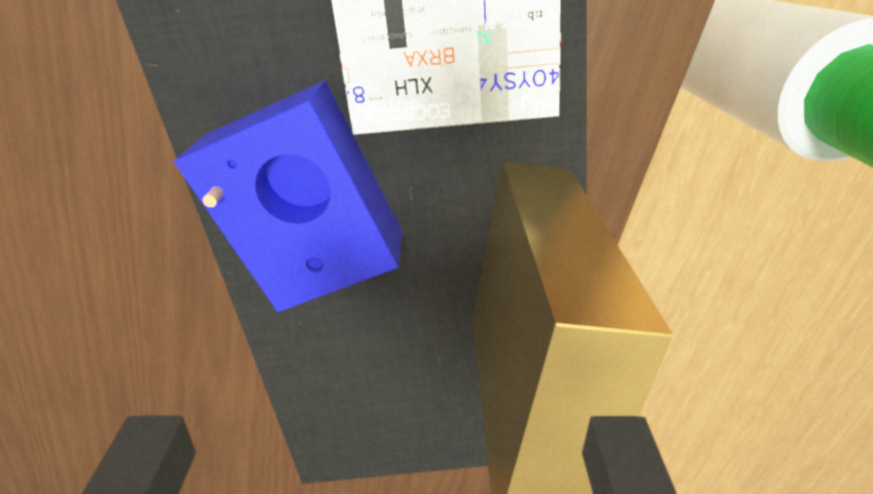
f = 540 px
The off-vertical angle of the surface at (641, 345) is 90 deg.
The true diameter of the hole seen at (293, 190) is 4.6 centimetres.
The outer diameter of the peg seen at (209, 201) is 0.8 centimetres.
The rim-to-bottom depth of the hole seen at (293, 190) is 2.7 centimetres.
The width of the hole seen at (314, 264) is 1.2 centimetres.
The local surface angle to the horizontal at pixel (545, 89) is 0 deg.
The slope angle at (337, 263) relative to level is 0 deg.
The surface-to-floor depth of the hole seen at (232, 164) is 0.4 centimetres.
